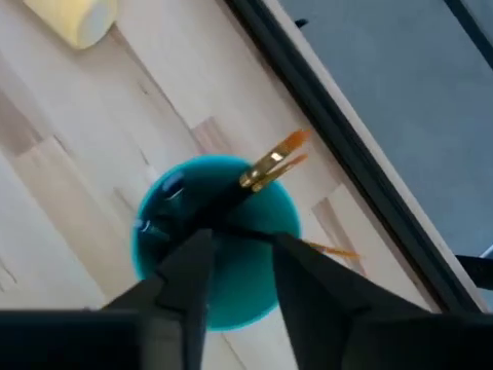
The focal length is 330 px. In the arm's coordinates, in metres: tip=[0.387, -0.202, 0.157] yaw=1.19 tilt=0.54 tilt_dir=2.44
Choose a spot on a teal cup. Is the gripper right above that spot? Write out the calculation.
Teal cup: at (227, 247)
Where the gripper would land: (186, 238)
Gap right in the picture ≈ 0.014 m
Gap up in the picture ≈ -0.004 m
Picture right, in the arm's axes = (cos(yaw), sin(yaw)) = (cos(1.19), sin(1.19)) = (0.372, 0.928)
Picture up, in the arm's axes = (-sin(yaw), cos(yaw)) = (-0.928, 0.372)
Move = gap right × picture right + gap up × picture up = 0.014 × (0.372, 0.928) + (-0.004) × (-0.928, 0.372) = (0.009, 0.012) m
Goal = tip + move = (0.387, -0.202) + (0.009, 0.012) = (0.396, -0.190) m
Length of the move = √(0.009² + 0.012²) = 0.015 m
Lined up (within 0.02 m)? 0.015 < 0.02, so yes
